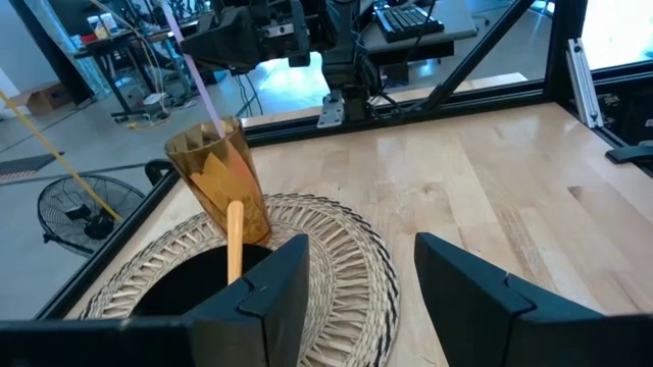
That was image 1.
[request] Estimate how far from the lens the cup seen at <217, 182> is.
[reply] 36.1 cm
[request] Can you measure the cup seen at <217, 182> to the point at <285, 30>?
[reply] 17.9 cm
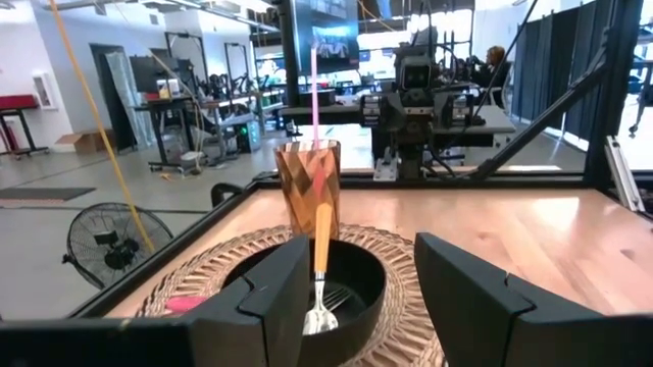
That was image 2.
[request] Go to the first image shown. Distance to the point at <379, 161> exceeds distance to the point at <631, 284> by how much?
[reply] 26.4 cm
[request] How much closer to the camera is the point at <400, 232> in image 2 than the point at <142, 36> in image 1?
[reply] 332.6 cm
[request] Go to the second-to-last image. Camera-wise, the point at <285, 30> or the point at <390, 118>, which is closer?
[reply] the point at <285, 30>
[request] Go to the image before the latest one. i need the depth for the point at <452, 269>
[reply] 8.0 cm
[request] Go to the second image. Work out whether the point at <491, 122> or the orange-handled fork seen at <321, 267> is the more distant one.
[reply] the point at <491, 122>
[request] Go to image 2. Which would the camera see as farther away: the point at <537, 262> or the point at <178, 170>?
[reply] the point at <178, 170>
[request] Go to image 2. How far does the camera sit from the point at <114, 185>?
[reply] 410.3 cm
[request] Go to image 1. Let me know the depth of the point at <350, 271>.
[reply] 36.5 cm
